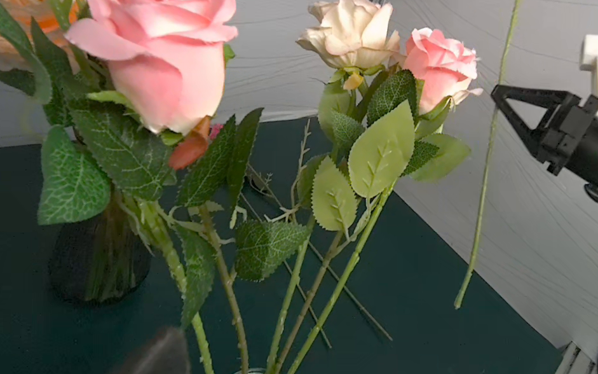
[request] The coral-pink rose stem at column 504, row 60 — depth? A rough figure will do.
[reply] About 77 cm.
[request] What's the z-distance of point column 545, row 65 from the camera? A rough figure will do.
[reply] About 70 cm.
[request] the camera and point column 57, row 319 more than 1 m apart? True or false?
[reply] False.
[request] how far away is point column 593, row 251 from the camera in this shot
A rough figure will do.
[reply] About 69 cm.
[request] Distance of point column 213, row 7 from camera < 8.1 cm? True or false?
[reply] False.
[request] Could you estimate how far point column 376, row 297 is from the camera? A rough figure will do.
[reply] About 71 cm.
